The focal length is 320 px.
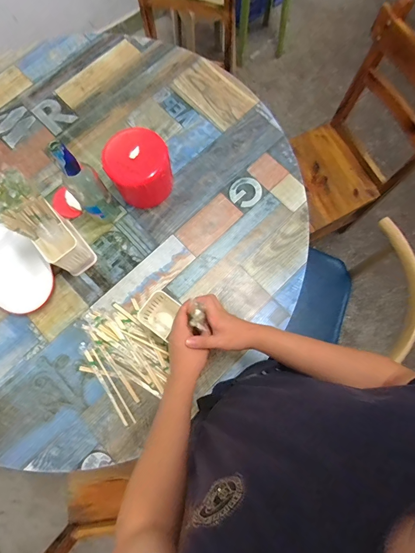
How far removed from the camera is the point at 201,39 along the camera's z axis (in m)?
1.758

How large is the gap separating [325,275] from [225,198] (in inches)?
20.14

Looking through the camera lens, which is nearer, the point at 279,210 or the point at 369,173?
the point at 279,210

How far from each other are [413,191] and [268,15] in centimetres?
123.7

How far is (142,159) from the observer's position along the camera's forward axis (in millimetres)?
719

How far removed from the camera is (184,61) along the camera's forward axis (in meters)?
0.937

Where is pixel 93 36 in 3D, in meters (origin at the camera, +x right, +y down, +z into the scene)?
(-0.339, -0.713, 0.951)

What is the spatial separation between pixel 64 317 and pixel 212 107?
0.687 metres

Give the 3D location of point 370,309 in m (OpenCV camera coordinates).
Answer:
(0.774, 0.157, 1.519)

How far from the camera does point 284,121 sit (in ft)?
6.048

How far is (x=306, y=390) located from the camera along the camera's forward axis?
418 mm

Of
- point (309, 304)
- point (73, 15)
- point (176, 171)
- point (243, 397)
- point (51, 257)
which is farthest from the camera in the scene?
point (73, 15)

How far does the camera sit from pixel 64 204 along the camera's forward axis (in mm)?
832

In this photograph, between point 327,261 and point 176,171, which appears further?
point 327,261

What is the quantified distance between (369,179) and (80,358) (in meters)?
1.152

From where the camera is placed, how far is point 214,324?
1.849ft

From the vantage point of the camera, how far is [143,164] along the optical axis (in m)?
0.716

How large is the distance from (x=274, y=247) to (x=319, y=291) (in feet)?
1.301

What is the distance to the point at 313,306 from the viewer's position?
1108 millimetres

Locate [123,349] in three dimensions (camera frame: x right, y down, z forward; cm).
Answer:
(-18.4, 16.1, 70.4)

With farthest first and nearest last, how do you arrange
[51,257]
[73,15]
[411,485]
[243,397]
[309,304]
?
1. [73,15]
2. [309,304]
3. [51,257]
4. [243,397]
5. [411,485]

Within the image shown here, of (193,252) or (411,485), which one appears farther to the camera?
(193,252)

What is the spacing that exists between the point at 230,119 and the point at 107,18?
1.304m
